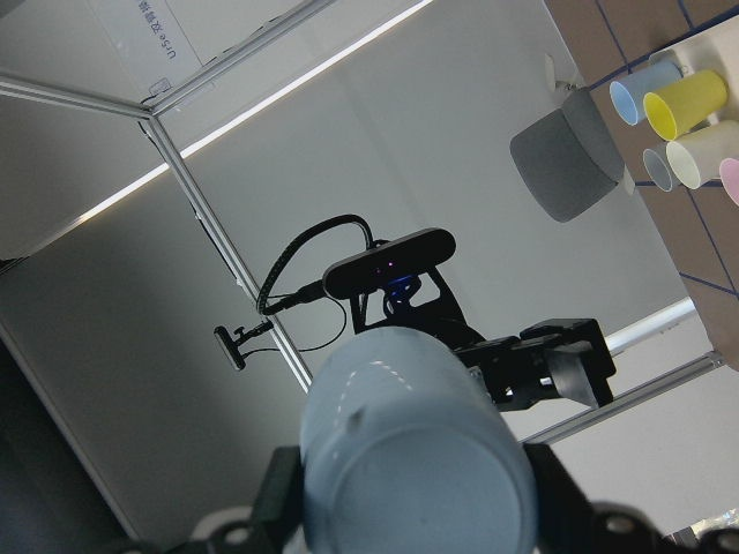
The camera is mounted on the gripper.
Could you work out the distance between the surface at <456, 386> and the cup at <404, 463>? In centimeters, please.
3 cm.
Which is further off, the surface at <505, 114> or the cup at <404, 463>?
A. the cup at <404, 463>
B. the surface at <505, 114>
B.
i need the depth for the surface at <456, 386>
A. 4 cm
B. 7 cm
C. 15 cm
D. 2 cm
C.
Given the surface at <133, 264> and the surface at <485, 364>, return the one closer to the camera.
A. the surface at <133, 264>
B. the surface at <485, 364>
B.
The surface at <491, 102> — depth?
A. 67 cm
B. 439 cm
C. 234 cm
D. 125 cm
C.
